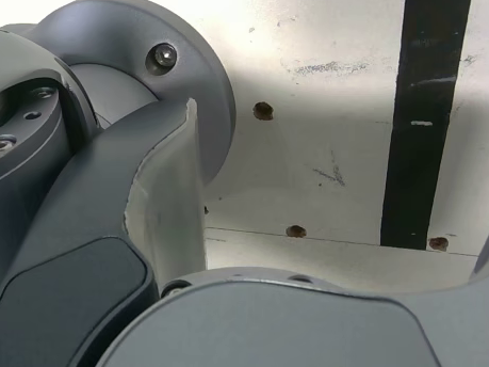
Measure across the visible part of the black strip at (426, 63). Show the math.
True size ≈ 2.0 cm
Opposite edges: (400, 59), (458, 69)
Size in the image = √((458 − 400)² + (69 − 59)²) = 59 px
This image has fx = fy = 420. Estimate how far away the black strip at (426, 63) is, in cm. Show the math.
Depth = focal length × true size / size in the image = 420 × 2.0 / 59 = 14.2 cm
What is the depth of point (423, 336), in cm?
5.4
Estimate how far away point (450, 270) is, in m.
0.198
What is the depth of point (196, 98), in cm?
17.1
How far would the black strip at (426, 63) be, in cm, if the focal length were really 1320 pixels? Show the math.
Depth = focal length × true size / size in the image = 1320 × 2.0 / 59 = 44.7 cm
